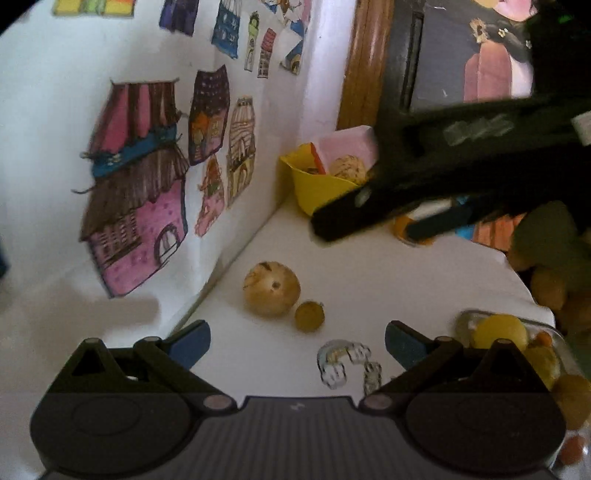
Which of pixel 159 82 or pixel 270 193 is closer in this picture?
pixel 159 82

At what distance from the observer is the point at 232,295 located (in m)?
0.265

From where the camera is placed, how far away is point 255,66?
0.219 metres

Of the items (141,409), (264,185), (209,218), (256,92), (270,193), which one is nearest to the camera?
(141,409)

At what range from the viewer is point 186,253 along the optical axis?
0.181m

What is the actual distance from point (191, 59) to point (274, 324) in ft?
0.713

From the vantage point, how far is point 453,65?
51.9cm

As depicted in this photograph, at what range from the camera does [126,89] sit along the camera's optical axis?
3.41 inches

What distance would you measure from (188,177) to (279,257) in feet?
0.641

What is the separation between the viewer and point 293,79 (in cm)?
36.8

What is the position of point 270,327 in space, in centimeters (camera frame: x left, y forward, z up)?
(2.4, 23.8, -6.3)

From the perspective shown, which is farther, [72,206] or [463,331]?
[463,331]

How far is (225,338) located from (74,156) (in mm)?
181

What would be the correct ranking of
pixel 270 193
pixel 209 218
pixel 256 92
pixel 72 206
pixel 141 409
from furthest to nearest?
pixel 270 193, pixel 256 92, pixel 209 218, pixel 72 206, pixel 141 409

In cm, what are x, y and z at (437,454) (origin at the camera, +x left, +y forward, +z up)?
(-2.6, 3.6, -3.7)

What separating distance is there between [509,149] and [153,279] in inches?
7.32

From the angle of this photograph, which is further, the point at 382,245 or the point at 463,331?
the point at 382,245

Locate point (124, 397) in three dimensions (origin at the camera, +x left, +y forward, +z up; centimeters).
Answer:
(4.3, 5.2, -3.5)

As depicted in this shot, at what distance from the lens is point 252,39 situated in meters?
0.191

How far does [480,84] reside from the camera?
51.9 centimetres

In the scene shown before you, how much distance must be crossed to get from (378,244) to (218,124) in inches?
12.25

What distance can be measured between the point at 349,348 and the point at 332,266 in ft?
0.427

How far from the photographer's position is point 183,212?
16.5 centimetres
